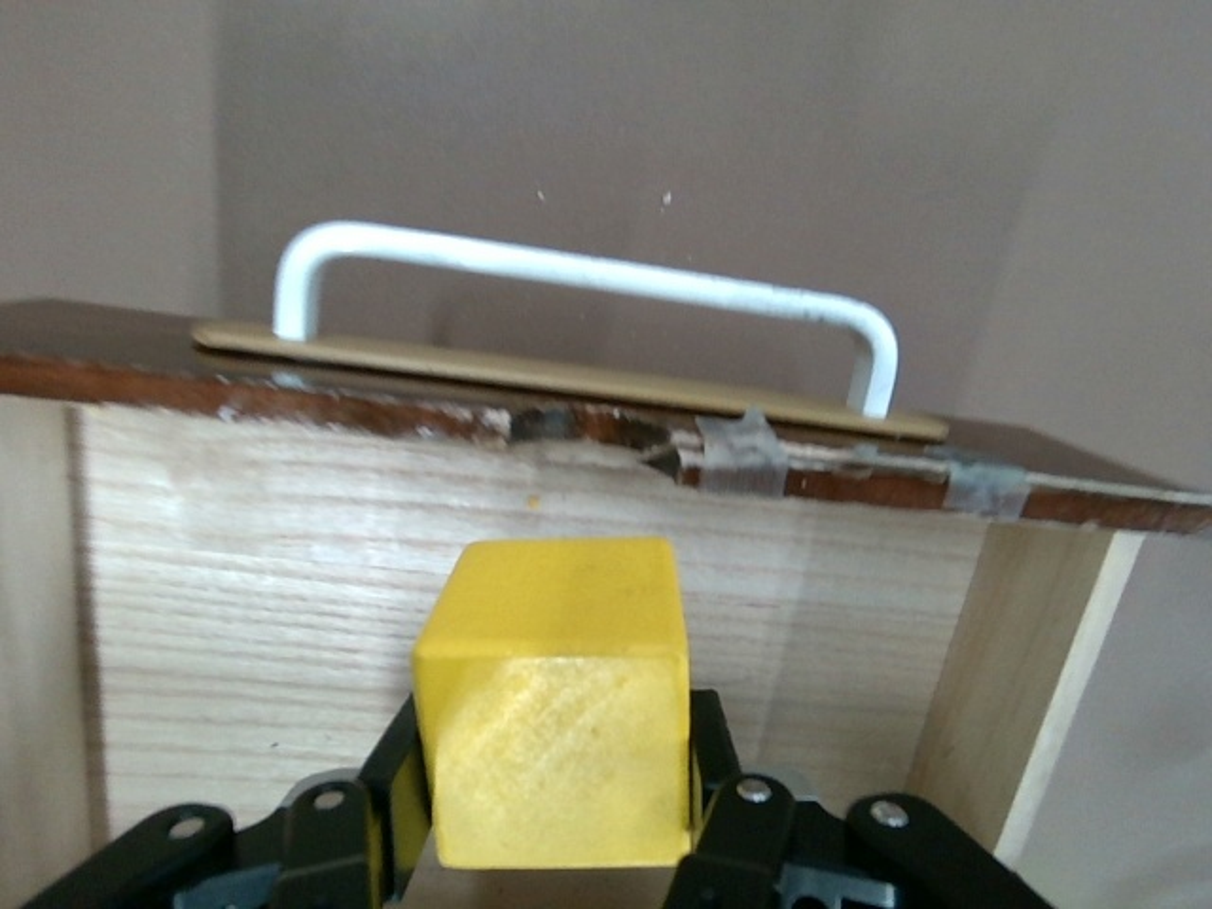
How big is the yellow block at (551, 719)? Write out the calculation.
Physical size ~ 6.7 cm
Endpoints: (551, 540), (551, 866)
Apparent size = 866 - 540 = 326 px
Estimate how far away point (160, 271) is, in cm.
31.1
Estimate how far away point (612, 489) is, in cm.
23.0
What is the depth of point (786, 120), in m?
0.314
